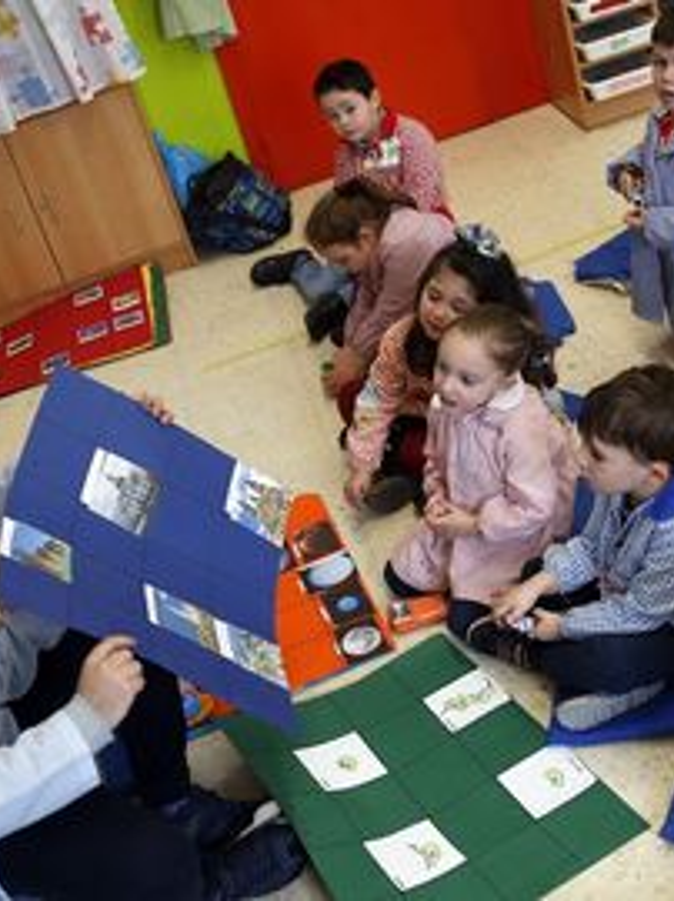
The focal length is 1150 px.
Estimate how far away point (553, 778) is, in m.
2.176
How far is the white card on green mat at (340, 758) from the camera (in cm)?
227.7
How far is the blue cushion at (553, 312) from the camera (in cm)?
352.5
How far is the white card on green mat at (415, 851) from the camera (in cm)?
208.0
